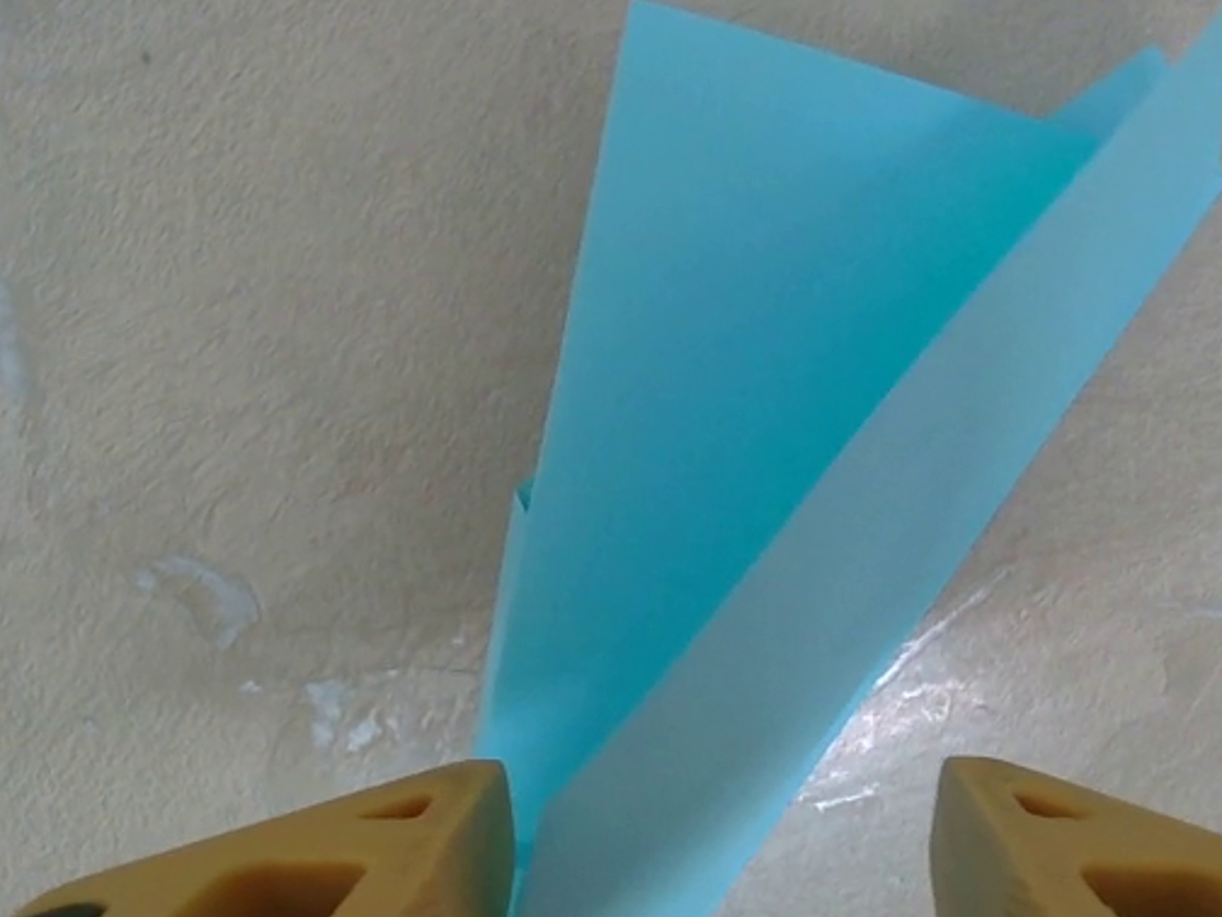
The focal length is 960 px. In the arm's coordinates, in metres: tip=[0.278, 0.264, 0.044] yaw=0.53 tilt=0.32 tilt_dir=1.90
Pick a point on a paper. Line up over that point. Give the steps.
Paper: pixel (857, 282)
Spot straight below the gripper: (716, 724)
Error right in the image: about 0.016 m
Error up in the image: about 0.052 m
Image right, in the arm's axes = (cos(yaw), sin(yaw)) = (cos(0.53), sin(0.53)) = (0.863, 0.506)
Image up, in the arm's axes = (-sin(yaw), cos(yaw)) = (-0.506, 0.863)
Move = error right * image right + error up * image up = 0.016 * (0.863, 0.506) + 0.052 * (-0.506, 0.863) = (-0.013, 0.053) m
New position = tip + move = (0.278, 0.264) + (-0.013, 0.053) = (0.265, 0.317) m
Length of the move = sqrt((-0.013)^2 + 0.053^2) = 0.055 m
Lined up to begin with (within 0.02 m)? 0.055 >= 0.02, so no
